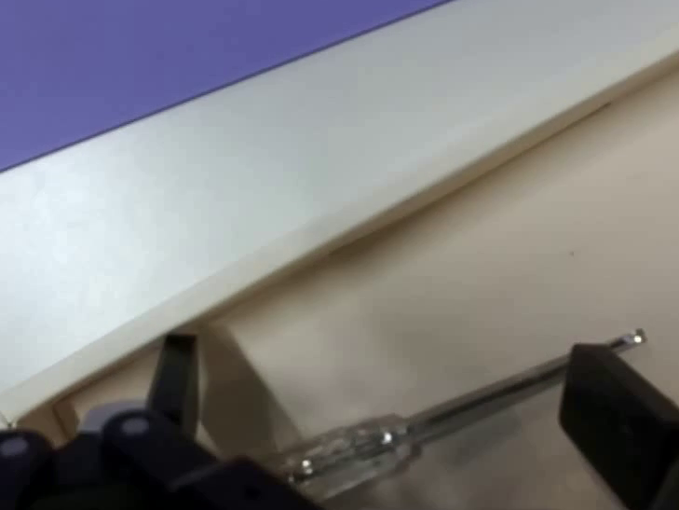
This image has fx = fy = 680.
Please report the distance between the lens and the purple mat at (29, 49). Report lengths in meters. Around 0.175 meters
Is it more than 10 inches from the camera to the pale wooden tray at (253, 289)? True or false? False
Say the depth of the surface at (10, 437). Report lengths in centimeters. Around 10.1 centimeters
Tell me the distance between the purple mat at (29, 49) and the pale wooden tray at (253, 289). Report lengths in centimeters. Around 8.7 centimeters
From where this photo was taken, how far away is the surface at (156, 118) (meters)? Around 0.177 meters
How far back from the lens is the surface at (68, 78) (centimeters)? Around 17.5 centimeters
